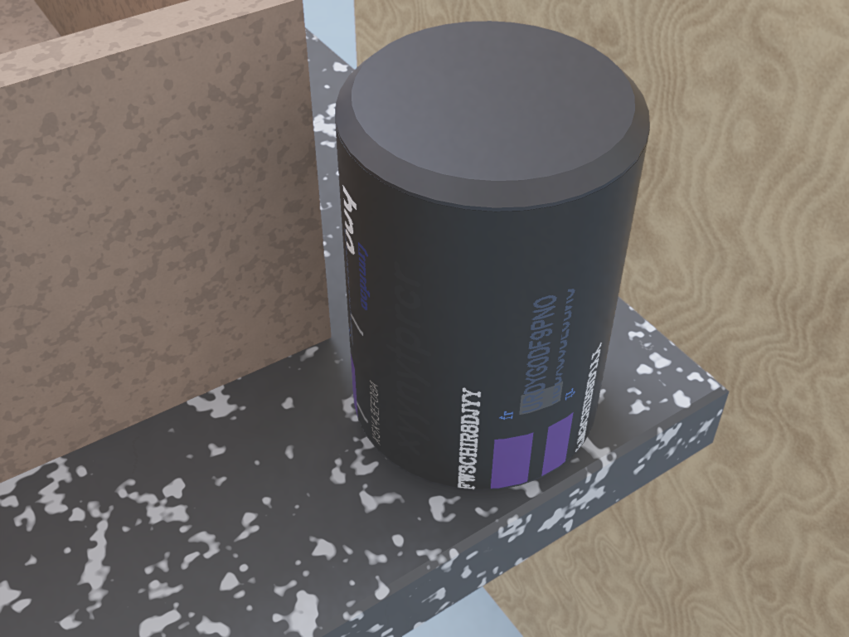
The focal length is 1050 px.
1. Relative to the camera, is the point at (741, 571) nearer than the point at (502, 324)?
No.
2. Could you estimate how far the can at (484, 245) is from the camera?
I'd say 23.0 cm.
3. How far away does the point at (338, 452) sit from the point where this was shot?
It's about 30.9 cm away.
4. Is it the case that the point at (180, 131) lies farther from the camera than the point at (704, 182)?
No.
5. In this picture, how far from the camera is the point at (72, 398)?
Looks like 29.6 cm.
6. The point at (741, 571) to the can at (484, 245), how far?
roughly 67.5 cm
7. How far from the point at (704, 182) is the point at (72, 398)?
My estimate is 48.7 cm.
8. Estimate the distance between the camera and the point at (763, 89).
Estimated at 60.5 cm.
